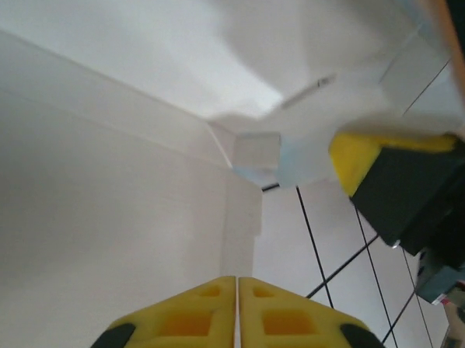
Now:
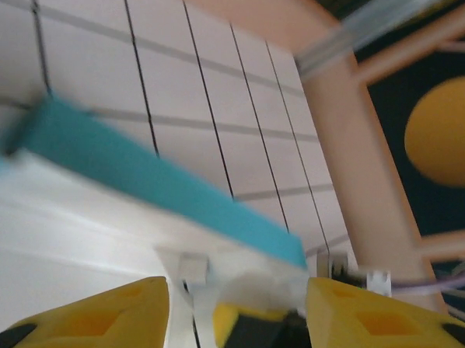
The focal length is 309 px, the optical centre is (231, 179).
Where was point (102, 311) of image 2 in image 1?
on the gripper
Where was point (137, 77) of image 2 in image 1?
out of view
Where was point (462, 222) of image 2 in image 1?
out of view
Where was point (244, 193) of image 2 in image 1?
hidden
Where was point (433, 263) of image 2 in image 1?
out of view
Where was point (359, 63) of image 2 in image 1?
out of view
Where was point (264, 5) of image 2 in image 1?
out of view
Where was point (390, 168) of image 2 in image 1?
[454, 55]
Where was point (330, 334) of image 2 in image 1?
on the gripper
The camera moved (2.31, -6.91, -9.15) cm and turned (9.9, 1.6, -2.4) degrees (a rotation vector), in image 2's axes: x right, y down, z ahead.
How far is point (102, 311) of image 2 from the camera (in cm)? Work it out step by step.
In image 1: it moves with the camera, so can't triangulate
Estimated depth ≈ 7.0 cm
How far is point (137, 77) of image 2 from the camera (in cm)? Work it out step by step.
In image 1: out of view, so can't triangulate
Estimated depth ≈ 34.2 cm
